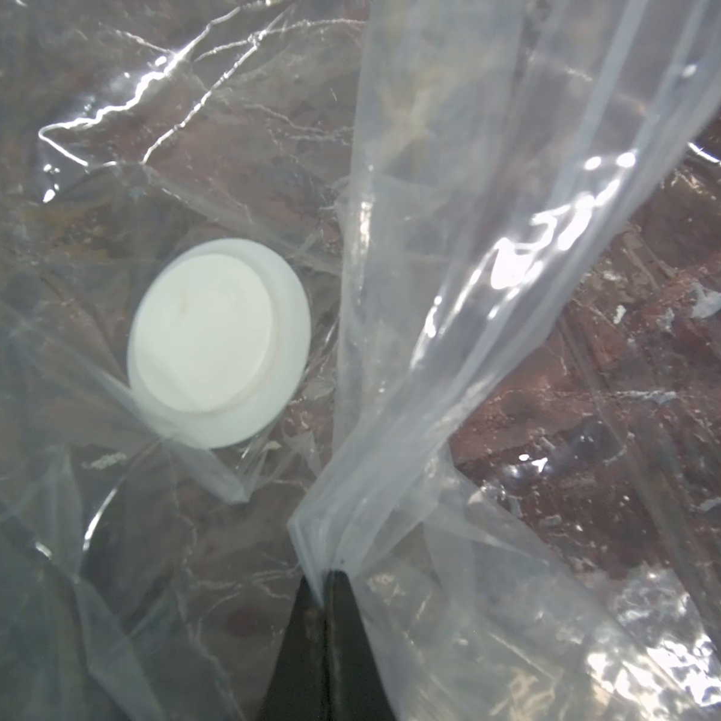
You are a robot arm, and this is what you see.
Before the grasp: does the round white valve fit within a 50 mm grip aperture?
nope
